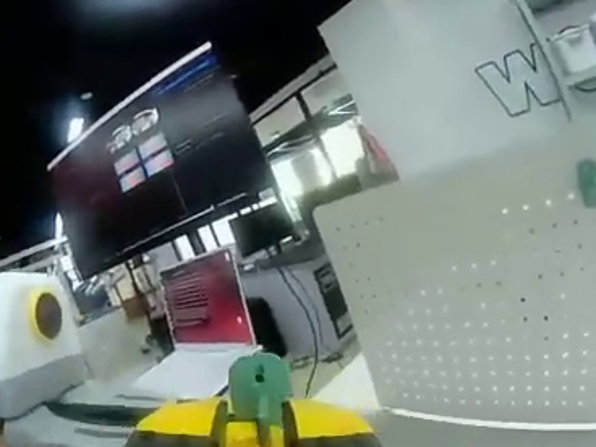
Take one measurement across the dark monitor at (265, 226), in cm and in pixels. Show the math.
Real span: about 55.5 cm
Edges: (235, 238), (290, 218)
Apparent span = sqrt((290 - 235)^2 + (238 - 218)^2) = 59 px
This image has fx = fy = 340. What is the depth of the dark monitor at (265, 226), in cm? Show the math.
Distance from the camera = focal length * real span / apparent span = 340 * 55.5 / 59 = 319.8 cm
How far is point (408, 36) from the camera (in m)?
2.22
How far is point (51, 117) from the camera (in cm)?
274.4
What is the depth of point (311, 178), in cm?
443.9
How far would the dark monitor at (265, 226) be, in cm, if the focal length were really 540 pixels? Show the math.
Distance from the camera = focal length * real span / apparent span = 540 * 55.5 / 59 = 508.0 cm
